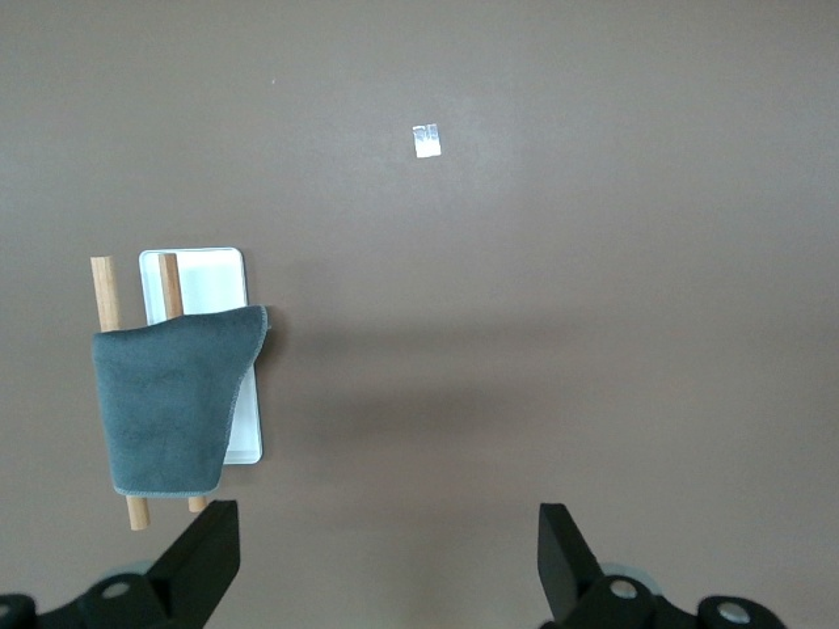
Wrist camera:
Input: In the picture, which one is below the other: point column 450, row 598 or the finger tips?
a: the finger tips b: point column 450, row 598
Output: b
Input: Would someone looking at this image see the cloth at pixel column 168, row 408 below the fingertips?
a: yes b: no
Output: b
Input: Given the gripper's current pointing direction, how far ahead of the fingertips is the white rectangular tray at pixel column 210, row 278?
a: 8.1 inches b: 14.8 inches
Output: b
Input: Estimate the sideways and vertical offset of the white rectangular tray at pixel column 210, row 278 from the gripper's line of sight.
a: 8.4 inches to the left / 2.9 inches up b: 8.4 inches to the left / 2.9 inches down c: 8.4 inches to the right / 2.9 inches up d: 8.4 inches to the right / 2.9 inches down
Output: a
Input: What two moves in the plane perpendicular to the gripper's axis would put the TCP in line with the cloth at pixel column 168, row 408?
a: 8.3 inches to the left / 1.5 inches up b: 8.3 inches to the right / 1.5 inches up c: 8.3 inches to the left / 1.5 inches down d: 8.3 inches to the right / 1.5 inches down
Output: c
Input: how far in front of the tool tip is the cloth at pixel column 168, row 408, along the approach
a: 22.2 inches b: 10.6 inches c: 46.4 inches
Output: b
